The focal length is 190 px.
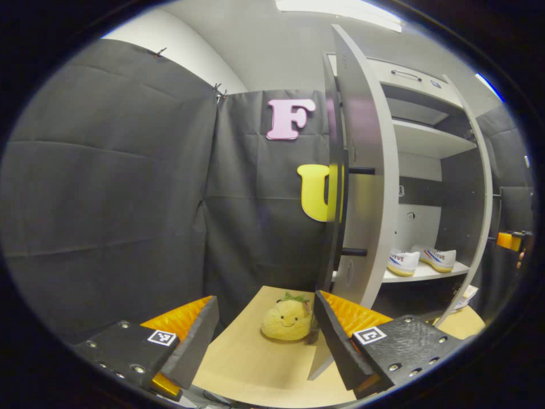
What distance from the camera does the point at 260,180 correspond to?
968 mm

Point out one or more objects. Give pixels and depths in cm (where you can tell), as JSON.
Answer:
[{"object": "yellow plush toy", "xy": [288, 320], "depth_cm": 54.4}, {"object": "shoe cabinet", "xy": [427, 142]}]

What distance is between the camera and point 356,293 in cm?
19.7

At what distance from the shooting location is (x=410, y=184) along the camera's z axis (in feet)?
1.94

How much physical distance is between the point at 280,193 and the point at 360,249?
2.539ft

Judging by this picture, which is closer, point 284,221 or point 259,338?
point 259,338

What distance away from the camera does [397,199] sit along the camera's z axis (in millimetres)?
149

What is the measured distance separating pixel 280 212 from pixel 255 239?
219 mm

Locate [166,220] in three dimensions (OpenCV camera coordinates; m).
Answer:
(-0.474, 0.078, 0.708)

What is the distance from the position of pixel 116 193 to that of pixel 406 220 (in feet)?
3.73

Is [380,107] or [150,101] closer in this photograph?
[380,107]

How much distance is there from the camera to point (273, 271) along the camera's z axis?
974mm

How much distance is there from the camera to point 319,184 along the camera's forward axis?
91.5cm

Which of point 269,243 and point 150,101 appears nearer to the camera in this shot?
point 150,101

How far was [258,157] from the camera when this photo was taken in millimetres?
977

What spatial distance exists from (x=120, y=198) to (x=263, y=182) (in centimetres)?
70.0

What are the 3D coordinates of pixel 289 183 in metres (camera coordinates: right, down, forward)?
(0.092, -0.125, 0.953)

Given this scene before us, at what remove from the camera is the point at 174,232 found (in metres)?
0.75
